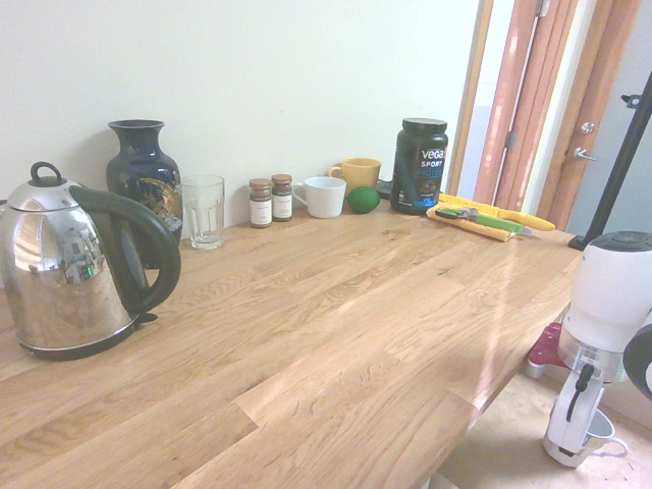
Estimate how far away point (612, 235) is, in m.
0.455
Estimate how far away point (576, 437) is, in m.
0.460
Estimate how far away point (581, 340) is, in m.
0.476
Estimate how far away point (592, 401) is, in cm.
45.7
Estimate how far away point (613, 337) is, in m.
0.452
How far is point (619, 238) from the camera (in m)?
0.444
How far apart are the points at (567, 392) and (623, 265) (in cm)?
16.5
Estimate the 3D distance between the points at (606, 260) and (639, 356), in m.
0.108
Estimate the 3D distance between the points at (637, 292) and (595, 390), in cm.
13.3
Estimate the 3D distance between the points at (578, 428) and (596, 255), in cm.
20.3
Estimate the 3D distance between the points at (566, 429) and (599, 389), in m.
0.064
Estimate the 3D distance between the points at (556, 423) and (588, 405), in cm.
4.3
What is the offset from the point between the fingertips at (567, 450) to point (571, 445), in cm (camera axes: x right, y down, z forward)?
-7.0, -6.9, -11.9
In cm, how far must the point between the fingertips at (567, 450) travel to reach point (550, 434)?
15.4
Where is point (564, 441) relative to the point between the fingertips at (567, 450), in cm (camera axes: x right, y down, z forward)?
-7.5, -7.1, -11.5
